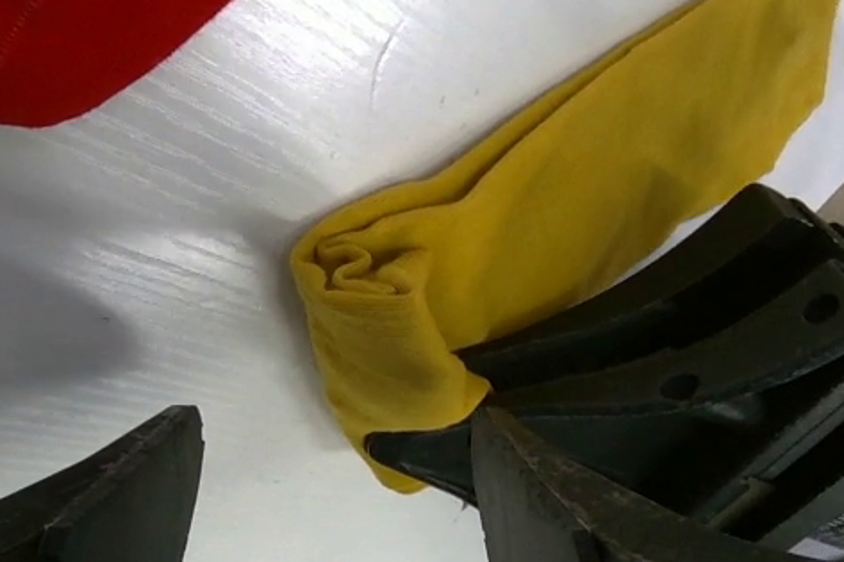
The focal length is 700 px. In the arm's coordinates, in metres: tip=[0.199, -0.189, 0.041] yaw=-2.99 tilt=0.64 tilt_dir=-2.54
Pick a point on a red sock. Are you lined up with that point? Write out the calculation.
Red sock: pixel (18, 13)
Spot straight below the gripper: (258, 340)
Gap right in the image ~ -0.036 m
Gap up in the image ~ 0.081 m
Image right, in the arm's axes = (cos(yaw), sin(yaw)) = (cos(-2.99), sin(-2.99)) = (-0.989, -0.151)
Image up, in the arm's axes = (-sin(yaw), cos(yaw)) = (0.151, -0.989)
Move = gap right * image right + gap up * image up = -0.036 * (-0.989, -0.151) + 0.081 * (0.151, -0.989) = (0.048, -0.075) m
Target = tip + move = (0.199, -0.189) + (0.048, -0.075) = (0.247, -0.264) m
Length of the move = sqrt(0.048**2 + (-0.075)**2) = 0.089 m
Lined up (within 0.02 m)? 0.089 >= 0.02, so no
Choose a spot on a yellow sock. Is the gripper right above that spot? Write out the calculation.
Yellow sock: pixel (441, 263)
Spot straight below the gripper: (258, 340)
Gap right in the image ~ 0.047 m
Gap up in the image ~ 0.012 m
Image right, in the arm's axes = (cos(yaw), sin(yaw)) = (cos(-2.99), sin(-2.99)) = (-0.989, -0.151)
Image up, in the arm's axes = (-sin(yaw), cos(yaw)) = (0.151, -0.989)
Move = gap right * image right + gap up * image up = 0.047 * (-0.989, -0.151) + 0.012 * (0.151, -0.989) = (-0.045, -0.019) m
Target = tip + move = (0.199, -0.189) + (-0.045, -0.019) = (0.154, -0.208) m
Length of the move = sqrt((-0.045)**2 + (-0.019)**2) = 0.049 m
Lined up (within 0.02 m)? 0.049 >= 0.02, so no
